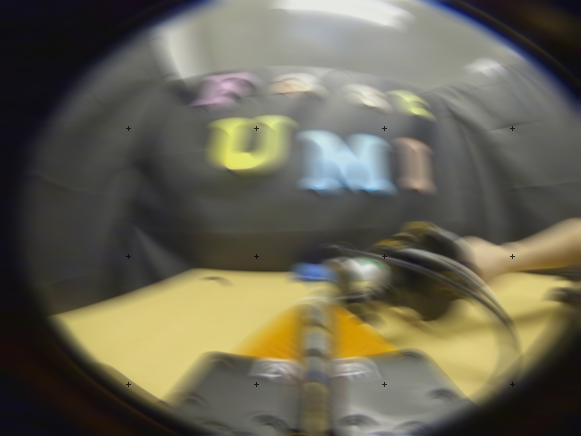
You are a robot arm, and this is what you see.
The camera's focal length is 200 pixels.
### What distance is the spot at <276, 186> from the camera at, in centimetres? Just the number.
81.6

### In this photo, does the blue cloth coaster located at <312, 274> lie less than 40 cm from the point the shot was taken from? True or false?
False.

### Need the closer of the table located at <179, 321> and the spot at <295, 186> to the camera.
table located at <179, 321>

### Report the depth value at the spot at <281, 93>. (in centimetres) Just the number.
87.8

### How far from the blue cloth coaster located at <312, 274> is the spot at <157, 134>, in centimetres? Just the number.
118.8

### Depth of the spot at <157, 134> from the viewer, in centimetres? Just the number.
83.4

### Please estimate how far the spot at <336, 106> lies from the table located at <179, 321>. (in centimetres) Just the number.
117.4

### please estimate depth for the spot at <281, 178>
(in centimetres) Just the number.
81.7

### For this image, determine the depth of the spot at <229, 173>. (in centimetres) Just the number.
82.6

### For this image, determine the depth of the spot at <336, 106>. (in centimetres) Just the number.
85.0

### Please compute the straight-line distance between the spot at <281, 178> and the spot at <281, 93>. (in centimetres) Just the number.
60.6

